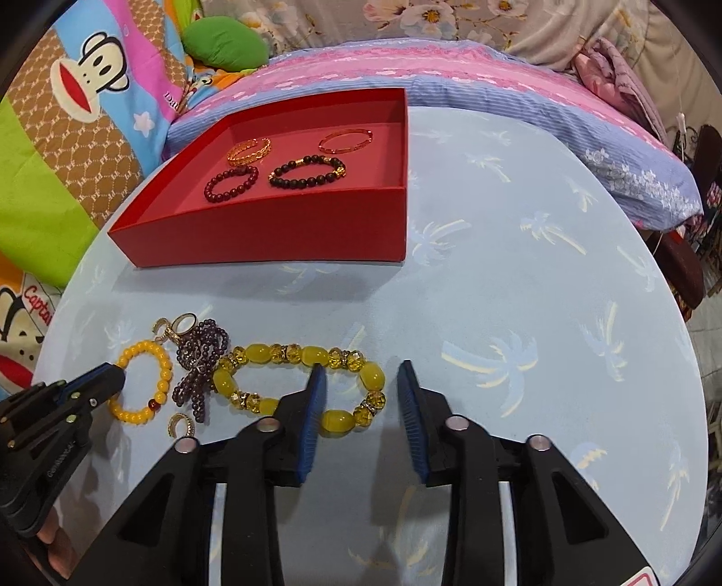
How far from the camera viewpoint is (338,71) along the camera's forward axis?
42.4 cm

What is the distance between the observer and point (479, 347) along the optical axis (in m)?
0.130

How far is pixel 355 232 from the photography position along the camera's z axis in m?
0.144

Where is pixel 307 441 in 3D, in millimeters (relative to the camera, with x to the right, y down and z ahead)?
(-17, 43, 78)

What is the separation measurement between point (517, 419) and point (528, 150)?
285 millimetres

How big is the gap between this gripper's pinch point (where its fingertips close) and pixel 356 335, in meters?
0.024

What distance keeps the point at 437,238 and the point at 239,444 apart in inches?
6.18

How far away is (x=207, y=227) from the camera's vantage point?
0.487 feet

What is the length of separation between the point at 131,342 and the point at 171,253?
76 millimetres

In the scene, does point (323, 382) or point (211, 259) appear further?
point (211, 259)

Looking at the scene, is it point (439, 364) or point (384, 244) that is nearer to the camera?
point (439, 364)

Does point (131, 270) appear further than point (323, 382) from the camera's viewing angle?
Yes

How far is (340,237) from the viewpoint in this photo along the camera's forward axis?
149 mm

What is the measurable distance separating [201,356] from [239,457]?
0.091 metres

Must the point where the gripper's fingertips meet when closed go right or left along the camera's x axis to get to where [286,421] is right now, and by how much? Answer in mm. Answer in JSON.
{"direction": "left", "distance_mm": 26}

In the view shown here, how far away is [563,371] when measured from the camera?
0.115m

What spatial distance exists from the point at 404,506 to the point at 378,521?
0.043 feet

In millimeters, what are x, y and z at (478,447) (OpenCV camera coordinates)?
(32, 40, 66)

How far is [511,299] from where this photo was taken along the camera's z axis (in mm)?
142

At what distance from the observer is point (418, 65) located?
1.420 feet

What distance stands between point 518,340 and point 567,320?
0.038 meters

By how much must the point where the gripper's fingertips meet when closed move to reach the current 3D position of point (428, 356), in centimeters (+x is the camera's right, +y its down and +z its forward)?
(3.1, -1.1, 0.2)

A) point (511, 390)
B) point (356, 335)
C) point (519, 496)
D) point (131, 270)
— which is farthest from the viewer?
point (131, 270)

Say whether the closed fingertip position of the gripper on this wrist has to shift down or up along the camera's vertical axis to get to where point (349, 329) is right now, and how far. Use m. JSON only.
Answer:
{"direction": "up", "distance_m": 0.023}

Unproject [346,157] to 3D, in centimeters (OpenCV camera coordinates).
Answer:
(-1.6, -14.3, 24.7)

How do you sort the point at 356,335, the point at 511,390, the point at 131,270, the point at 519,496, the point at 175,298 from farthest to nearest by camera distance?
the point at 131,270 → the point at 175,298 → the point at 356,335 → the point at 511,390 → the point at 519,496

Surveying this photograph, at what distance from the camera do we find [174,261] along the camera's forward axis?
183mm
